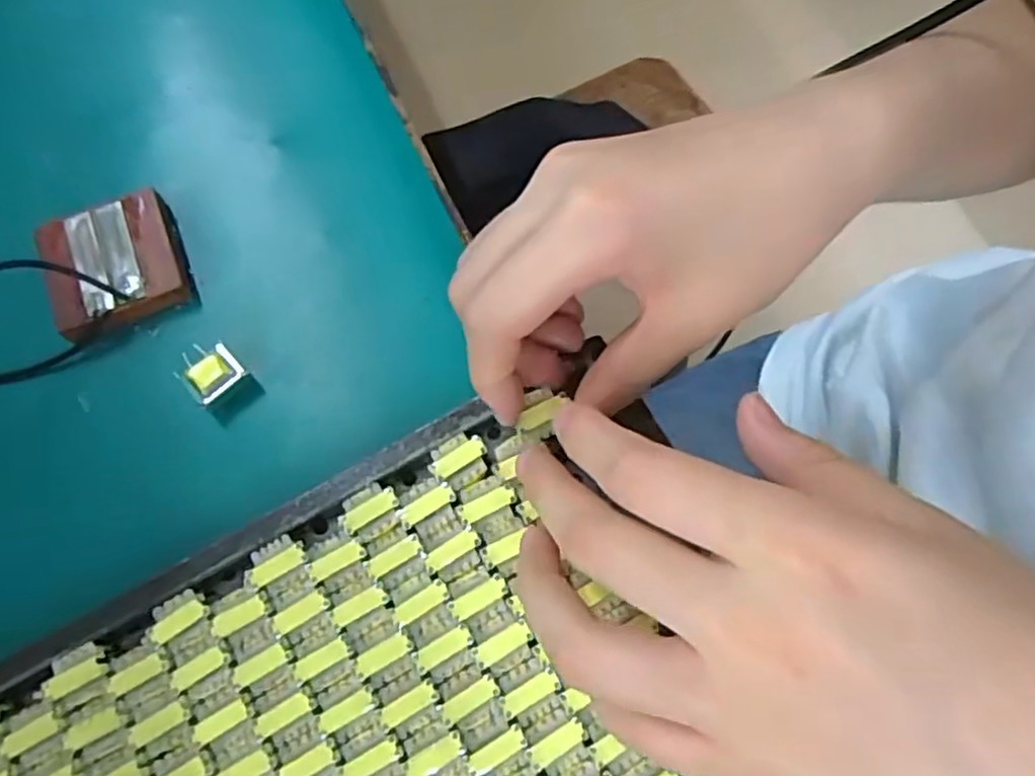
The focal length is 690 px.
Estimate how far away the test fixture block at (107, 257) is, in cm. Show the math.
Endpoints: (46, 288), (182, 243)
True size ~ 5.6 cm
Size in the image = sqrt((182 - 46)**2 + (288 - 243)**2) = 143 px
Depth = focal length * true size / size in the image = 690 * 5.6 / 143 = 27.0 cm
